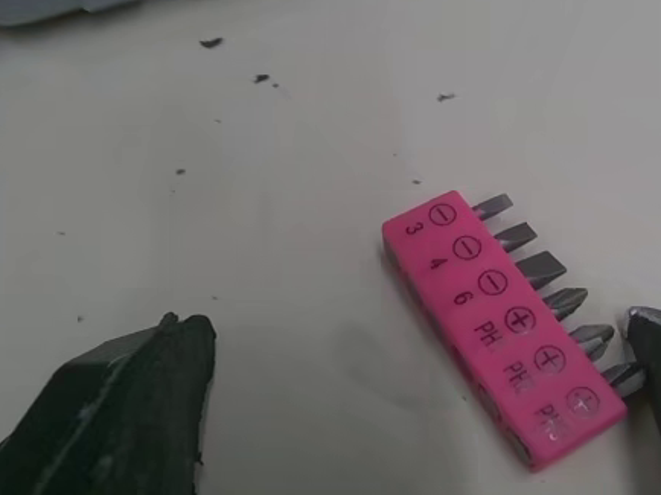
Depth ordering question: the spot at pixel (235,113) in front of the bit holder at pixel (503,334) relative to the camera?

No.

